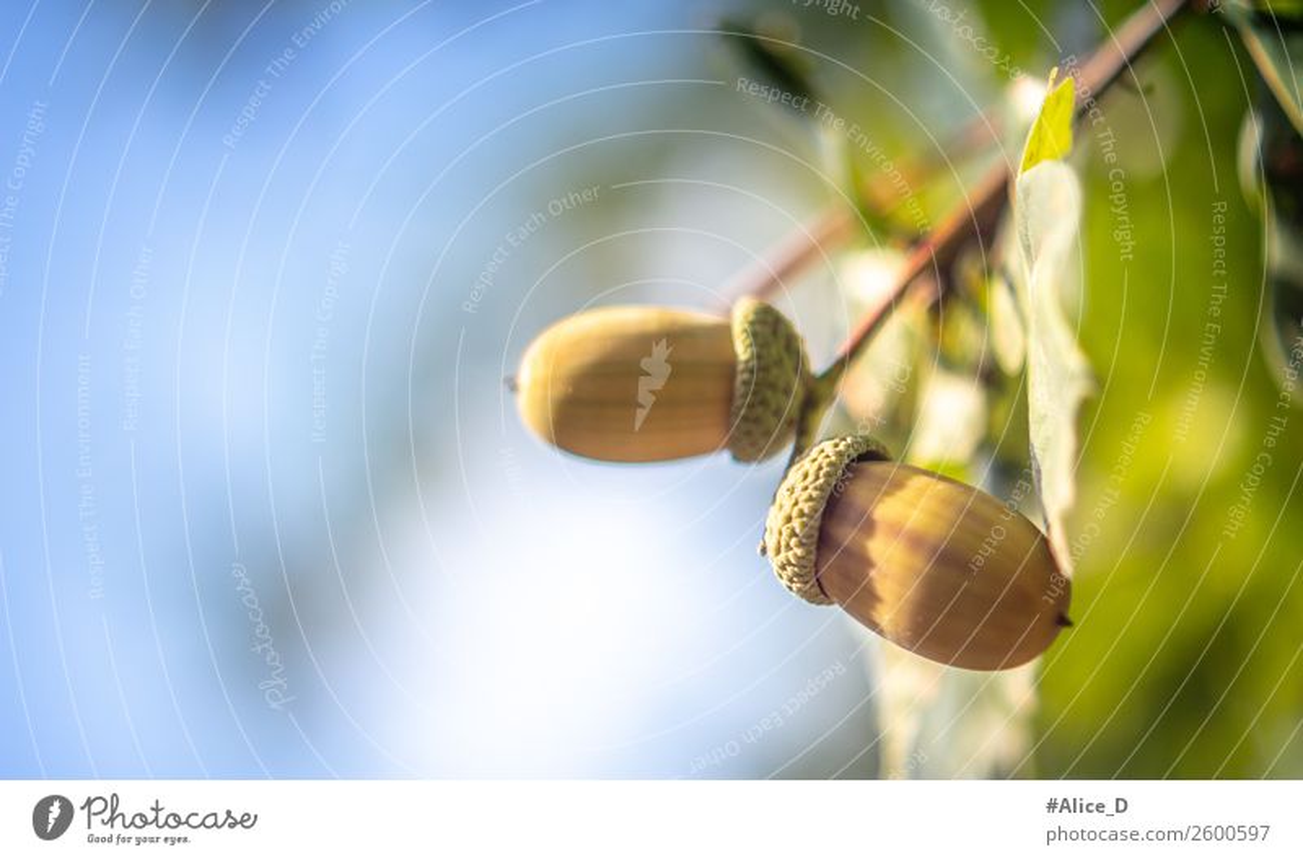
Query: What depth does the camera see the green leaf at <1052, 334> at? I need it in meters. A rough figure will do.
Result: Roughly 0.14 meters.
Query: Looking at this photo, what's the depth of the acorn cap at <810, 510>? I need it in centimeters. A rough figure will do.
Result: Roughly 16 centimeters.
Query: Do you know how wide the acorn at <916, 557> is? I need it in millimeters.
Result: Roughly 15 millimeters.
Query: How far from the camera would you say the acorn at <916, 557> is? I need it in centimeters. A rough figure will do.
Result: Roughly 15 centimeters.
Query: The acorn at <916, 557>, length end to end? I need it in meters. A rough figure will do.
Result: Roughly 0.03 meters.
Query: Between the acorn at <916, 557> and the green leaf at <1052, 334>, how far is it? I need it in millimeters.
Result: Roughly 23 millimeters.
